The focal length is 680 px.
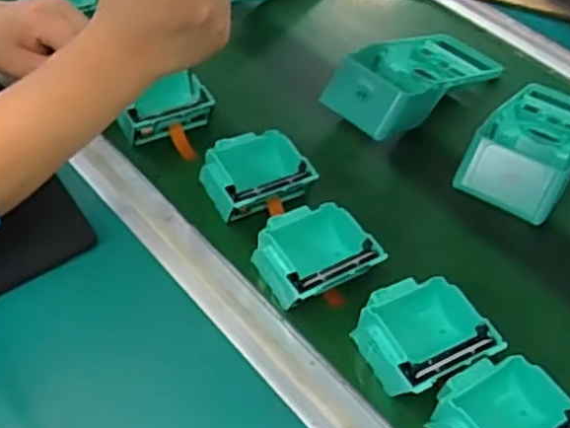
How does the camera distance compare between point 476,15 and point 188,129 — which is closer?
point 188,129

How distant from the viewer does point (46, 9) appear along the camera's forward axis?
55.9 centimetres

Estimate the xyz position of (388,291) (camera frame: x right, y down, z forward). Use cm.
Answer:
(7.1, 5.3, 46.3)

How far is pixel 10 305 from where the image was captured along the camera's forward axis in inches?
18.76

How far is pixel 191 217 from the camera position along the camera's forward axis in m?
0.55

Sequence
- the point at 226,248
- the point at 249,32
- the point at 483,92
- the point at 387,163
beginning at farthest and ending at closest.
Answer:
the point at 249,32 > the point at 483,92 > the point at 387,163 > the point at 226,248

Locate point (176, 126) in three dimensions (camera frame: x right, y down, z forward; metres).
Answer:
(-0.095, -0.076, 0.599)

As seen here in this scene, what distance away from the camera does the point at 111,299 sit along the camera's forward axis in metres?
0.48

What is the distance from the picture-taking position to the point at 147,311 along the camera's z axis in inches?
18.74

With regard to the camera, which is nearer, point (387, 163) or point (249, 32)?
point (387, 163)

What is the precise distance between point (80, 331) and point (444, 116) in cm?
39.3

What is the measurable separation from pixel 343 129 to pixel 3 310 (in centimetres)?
31.9

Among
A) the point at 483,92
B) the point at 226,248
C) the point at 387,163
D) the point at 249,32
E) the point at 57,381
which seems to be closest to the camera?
the point at 57,381

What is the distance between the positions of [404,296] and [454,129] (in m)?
0.24

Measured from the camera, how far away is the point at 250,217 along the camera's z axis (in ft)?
1.78

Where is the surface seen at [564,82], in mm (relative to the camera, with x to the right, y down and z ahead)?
(280, -132, 673)

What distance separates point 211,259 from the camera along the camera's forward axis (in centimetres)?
50.8

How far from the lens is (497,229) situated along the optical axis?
557 mm

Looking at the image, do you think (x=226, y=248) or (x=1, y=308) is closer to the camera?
(x=1, y=308)

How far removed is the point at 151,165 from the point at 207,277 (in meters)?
0.14

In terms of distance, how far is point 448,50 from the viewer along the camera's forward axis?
67.3 cm

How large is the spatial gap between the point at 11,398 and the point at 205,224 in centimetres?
19.0

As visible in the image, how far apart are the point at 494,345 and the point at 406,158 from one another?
0.23 metres
